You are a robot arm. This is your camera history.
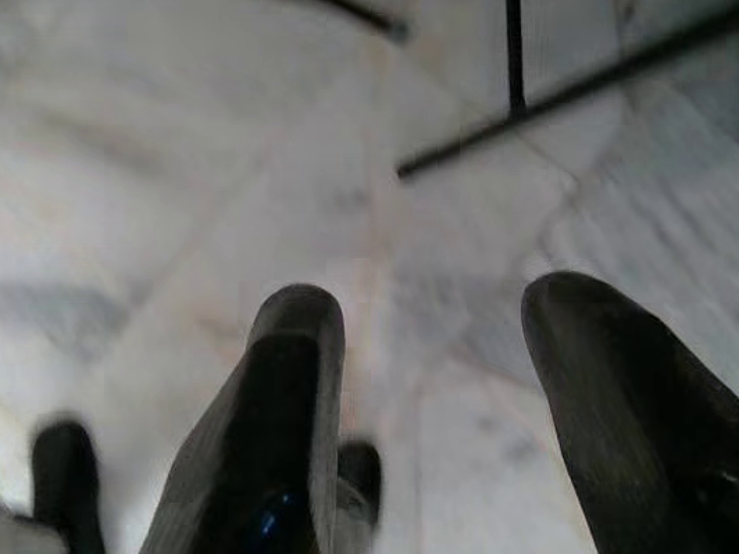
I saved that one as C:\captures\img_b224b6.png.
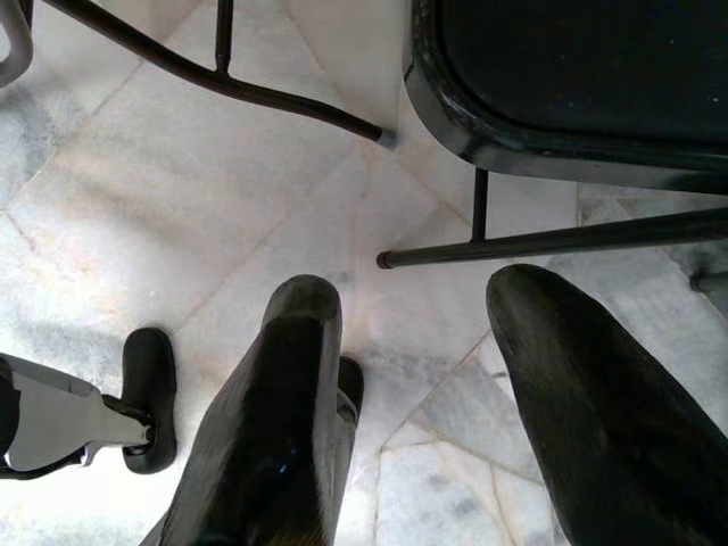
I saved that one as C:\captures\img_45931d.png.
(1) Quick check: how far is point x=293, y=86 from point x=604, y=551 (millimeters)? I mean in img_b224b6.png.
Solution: The real-world distance between point x=293, y=86 and point x=604, y=551 is approximately 685 millimetres.
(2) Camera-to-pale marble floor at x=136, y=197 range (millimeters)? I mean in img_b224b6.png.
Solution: The pale marble floor at x=136, y=197 is at a depth of 685 millimetres.
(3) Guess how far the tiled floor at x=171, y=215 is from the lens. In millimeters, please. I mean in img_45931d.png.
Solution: Along the camera's viewing axis, the tiled floor at x=171, y=215 is 663 millimetres out.
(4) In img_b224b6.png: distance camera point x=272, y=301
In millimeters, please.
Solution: As far as I can tell, point x=272, y=301 is 101 millimetres from the camera.
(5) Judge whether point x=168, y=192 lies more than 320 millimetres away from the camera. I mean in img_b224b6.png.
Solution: yep
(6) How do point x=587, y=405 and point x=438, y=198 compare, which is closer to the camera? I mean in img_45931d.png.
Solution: From the camera's viewpoint, the closer of point x=587, y=405 and point x=438, y=198 is point x=587, y=405.
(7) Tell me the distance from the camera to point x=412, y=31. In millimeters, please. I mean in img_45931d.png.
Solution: The camera's distance to point x=412, y=31 comes out to 222 millimetres.
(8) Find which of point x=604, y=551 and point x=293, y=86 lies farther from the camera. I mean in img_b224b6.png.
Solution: Comparing point x=604, y=551 with point x=293, y=86, the object at greater depth is point x=293, y=86.
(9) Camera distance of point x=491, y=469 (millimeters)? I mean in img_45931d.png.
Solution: From where the picture was taken, point x=491, y=469 is about 633 millimetres away.
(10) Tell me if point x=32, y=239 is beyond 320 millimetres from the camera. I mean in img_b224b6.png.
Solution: yep
